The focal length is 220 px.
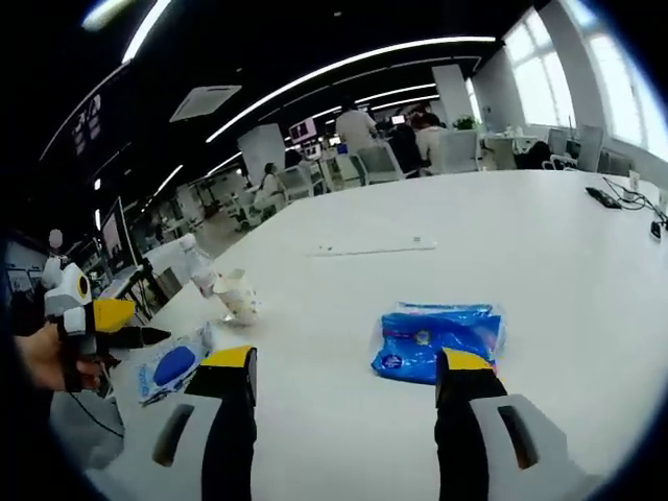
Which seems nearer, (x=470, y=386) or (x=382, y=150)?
(x=470, y=386)

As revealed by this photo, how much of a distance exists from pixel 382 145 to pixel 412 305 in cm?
185.3

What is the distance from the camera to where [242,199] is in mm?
3863

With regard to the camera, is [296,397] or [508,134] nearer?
[296,397]

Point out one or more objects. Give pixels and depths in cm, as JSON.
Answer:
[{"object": "packet", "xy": [438, 337], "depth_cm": 20.7}]

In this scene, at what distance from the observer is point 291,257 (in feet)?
1.77

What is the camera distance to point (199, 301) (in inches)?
18.84

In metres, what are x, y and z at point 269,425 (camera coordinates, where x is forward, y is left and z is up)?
(0.176, 0.081, -0.186)

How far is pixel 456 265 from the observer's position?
1.059 feet

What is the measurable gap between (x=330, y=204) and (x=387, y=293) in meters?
0.64

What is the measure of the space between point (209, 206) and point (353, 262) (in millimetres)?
5548

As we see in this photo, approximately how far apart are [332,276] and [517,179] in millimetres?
740

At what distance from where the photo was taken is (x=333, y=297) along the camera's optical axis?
0.35 metres

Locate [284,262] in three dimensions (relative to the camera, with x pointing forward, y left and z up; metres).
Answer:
(0.523, 0.146, -0.020)

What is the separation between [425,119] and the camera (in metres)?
1.84

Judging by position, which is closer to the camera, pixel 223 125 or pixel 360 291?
pixel 360 291

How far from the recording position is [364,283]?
0.36m

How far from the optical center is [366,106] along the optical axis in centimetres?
281.8
